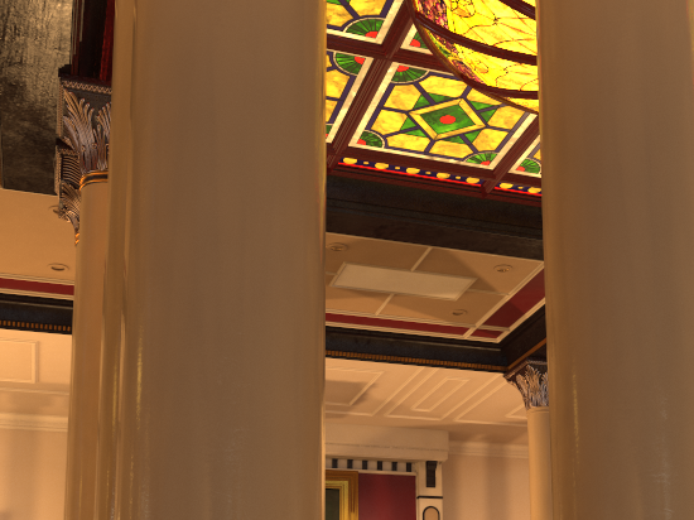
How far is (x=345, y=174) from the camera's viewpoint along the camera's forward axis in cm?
871

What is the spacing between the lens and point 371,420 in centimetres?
1582

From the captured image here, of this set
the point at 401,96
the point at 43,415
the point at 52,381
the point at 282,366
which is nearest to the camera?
the point at 282,366

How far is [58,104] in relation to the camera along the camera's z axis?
739 cm

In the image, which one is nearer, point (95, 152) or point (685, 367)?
point (685, 367)

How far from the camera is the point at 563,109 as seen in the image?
7.70ft

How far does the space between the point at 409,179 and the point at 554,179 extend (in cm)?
651

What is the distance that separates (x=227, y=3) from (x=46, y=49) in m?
5.13

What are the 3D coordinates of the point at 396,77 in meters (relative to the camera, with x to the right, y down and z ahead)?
(0.32, -1.15, 7.60)

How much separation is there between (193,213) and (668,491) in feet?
3.20

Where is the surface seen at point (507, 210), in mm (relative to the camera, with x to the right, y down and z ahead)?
(1282, -402, 9073)

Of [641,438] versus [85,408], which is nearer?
[641,438]

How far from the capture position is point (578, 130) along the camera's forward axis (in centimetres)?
230

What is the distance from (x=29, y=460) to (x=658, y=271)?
46.9 feet

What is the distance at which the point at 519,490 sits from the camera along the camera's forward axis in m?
17.0

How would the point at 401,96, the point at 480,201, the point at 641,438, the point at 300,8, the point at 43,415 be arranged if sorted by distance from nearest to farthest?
1. the point at 641,438
2. the point at 300,8
3. the point at 401,96
4. the point at 480,201
5. the point at 43,415

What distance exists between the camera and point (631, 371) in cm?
205

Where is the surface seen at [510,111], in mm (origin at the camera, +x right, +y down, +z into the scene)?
(1117, -1006, 7929)

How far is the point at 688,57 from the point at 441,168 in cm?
625

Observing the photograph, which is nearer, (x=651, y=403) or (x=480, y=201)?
(x=651, y=403)

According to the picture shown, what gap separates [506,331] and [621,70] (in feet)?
32.0

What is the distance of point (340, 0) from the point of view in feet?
22.7

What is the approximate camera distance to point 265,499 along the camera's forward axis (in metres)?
1.76
